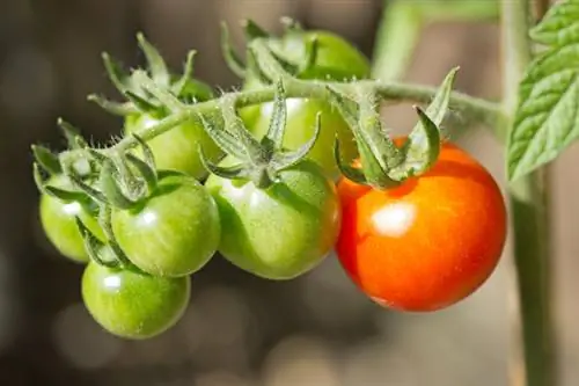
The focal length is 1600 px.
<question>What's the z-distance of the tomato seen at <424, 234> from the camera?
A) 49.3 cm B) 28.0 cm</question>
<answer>B)</answer>
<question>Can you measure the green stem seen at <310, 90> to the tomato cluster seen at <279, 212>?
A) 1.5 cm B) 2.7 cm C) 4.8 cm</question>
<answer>B)</answer>
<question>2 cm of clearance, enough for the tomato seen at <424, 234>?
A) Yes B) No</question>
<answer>B)</answer>
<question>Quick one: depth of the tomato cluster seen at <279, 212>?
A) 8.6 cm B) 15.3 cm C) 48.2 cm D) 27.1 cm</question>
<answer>D)</answer>
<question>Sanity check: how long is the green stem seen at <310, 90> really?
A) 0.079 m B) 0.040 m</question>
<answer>A)</answer>
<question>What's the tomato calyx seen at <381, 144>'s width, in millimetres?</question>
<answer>18 mm</answer>
